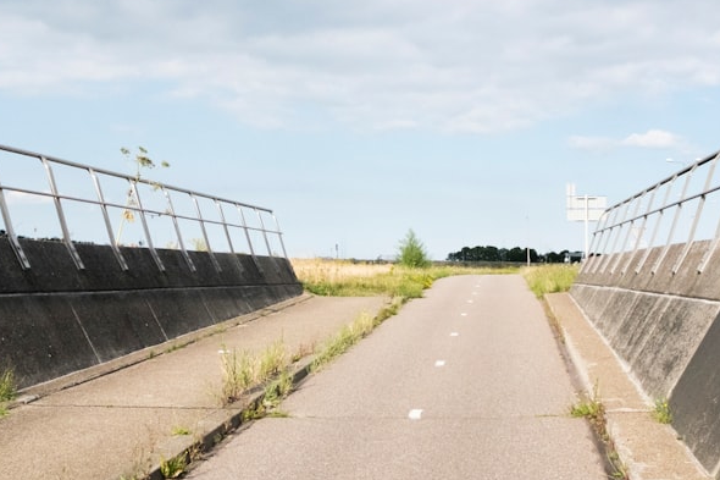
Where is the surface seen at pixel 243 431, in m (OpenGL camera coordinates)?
(-1.17, -1.93, -10.78)

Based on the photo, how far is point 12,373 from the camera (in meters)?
12.7

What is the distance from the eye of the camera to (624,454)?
8.66 meters

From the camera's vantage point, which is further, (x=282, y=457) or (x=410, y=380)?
(x=410, y=380)

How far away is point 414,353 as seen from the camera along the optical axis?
18266 millimetres

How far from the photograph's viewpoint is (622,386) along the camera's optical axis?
1274 centimetres

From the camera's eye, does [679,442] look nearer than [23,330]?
Yes

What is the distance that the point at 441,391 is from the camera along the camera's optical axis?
13.6m

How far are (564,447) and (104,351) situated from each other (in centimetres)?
836

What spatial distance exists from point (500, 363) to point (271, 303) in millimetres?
14131

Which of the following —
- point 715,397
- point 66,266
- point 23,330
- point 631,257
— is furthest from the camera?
point 631,257

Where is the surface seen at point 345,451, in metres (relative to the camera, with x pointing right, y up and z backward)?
(-0.12, -1.92, -9.67)

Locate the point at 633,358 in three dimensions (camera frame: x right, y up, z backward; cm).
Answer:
(370, -160, -1423)

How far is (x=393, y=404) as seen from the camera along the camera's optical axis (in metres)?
12.5

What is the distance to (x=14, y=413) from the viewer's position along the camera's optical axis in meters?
11.3

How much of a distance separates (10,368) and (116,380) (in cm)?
172

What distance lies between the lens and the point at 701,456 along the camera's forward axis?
828cm

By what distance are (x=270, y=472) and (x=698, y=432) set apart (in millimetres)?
3541

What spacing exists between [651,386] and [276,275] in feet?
74.5

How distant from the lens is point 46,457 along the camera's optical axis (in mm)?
8935

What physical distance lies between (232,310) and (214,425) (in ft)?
49.2

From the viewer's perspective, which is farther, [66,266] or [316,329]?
[316,329]

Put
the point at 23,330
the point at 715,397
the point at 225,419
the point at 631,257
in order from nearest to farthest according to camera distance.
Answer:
the point at 715,397 → the point at 225,419 → the point at 23,330 → the point at 631,257
